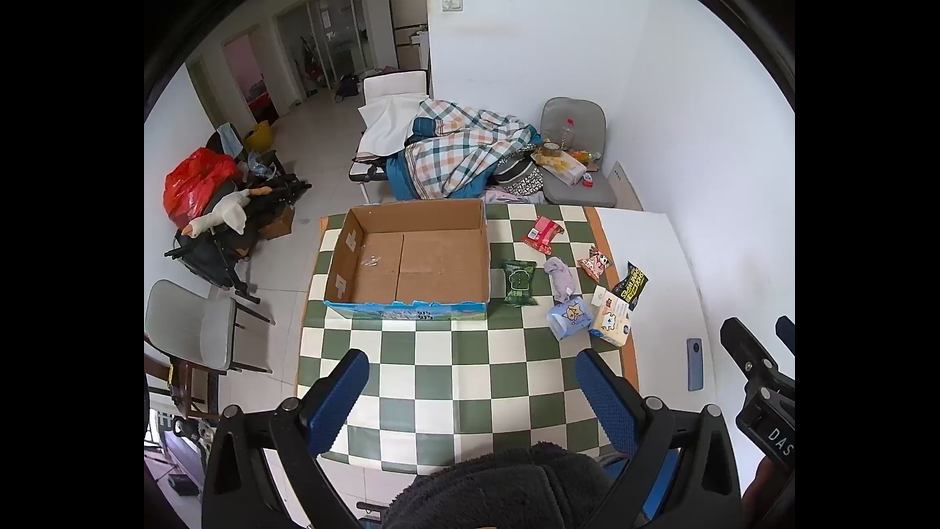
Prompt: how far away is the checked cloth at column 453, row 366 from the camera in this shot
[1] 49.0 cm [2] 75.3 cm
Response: [1] 49.0 cm

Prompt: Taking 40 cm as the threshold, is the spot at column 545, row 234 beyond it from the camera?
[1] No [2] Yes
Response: [2] Yes

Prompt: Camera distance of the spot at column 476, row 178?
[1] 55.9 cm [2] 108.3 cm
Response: [2] 108.3 cm

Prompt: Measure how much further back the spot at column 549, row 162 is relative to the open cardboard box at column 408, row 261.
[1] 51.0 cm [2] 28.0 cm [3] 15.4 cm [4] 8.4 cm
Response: [1] 51.0 cm

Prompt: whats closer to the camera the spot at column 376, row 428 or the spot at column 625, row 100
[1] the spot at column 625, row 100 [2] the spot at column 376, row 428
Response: [2] the spot at column 376, row 428

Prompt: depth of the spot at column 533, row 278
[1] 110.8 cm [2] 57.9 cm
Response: [2] 57.9 cm

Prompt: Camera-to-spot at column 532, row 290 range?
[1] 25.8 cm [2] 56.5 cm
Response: [2] 56.5 cm

